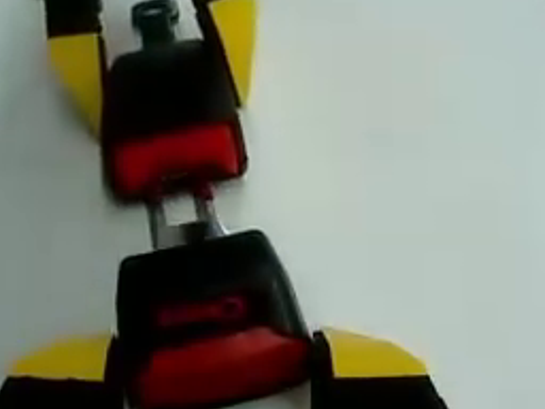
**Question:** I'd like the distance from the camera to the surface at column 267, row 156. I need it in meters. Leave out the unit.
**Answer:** 0.174

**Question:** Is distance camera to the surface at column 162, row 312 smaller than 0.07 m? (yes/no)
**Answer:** No.

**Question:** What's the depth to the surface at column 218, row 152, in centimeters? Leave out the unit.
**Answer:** 15.0

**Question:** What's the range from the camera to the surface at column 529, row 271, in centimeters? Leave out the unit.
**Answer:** 14.2

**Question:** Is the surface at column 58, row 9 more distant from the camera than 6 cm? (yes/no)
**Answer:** Yes.

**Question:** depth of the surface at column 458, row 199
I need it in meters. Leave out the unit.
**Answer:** 0.161

